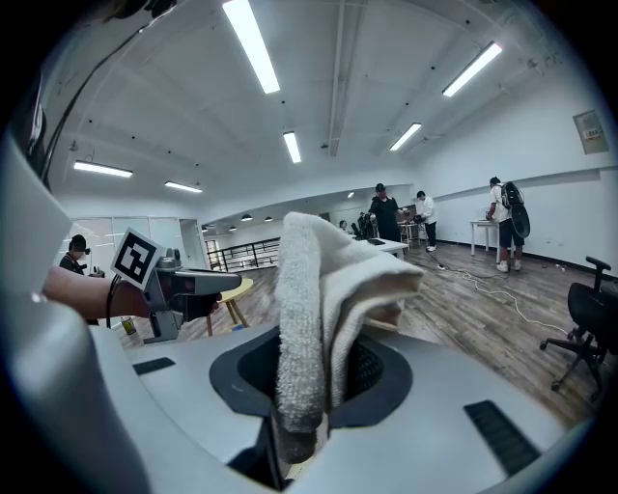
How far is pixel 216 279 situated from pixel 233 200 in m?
5.491

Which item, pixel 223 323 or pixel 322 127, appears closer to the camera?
pixel 223 323

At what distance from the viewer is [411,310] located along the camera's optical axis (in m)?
1.387

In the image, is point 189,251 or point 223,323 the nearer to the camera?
point 223,323

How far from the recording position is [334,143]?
361.7 cm

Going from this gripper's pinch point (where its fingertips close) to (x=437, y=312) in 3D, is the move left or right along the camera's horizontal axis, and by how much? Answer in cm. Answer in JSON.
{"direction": "right", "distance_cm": 135.2}

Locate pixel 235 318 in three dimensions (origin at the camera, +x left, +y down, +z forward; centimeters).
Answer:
(77.5, 71.7, 129.6)

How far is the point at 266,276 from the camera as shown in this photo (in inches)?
160.67

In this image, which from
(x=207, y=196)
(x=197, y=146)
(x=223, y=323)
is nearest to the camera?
(x=223, y=323)

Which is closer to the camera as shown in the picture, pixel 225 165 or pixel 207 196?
pixel 225 165

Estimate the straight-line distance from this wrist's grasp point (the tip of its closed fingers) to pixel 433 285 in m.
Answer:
2.469

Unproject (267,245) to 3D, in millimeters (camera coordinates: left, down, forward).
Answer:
(1573, -95, 5115)

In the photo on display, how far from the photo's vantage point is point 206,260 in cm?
488.5

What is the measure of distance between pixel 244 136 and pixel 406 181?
17.133 feet

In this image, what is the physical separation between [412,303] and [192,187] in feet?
17.432

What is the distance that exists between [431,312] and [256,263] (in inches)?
195.30

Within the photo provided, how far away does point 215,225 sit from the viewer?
5.490 metres

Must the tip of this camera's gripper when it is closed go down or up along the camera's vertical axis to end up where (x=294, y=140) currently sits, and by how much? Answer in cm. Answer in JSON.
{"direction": "up", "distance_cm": 208.1}

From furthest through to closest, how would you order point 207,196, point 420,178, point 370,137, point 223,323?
point 207,196
point 420,178
point 370,137
point 223,323

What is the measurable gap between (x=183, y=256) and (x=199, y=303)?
5437 mm

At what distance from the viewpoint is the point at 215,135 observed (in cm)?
255.3

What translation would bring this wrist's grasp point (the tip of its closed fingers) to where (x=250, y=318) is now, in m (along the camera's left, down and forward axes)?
(0.867, 0.959, 1.774)

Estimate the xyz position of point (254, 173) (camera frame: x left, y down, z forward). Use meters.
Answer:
(1.952, -2.562, 4.469)

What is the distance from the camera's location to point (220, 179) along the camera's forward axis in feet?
14.709

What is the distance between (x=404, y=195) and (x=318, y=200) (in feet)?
11.273

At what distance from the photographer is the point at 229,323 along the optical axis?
5.850ft

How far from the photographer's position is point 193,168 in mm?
3422
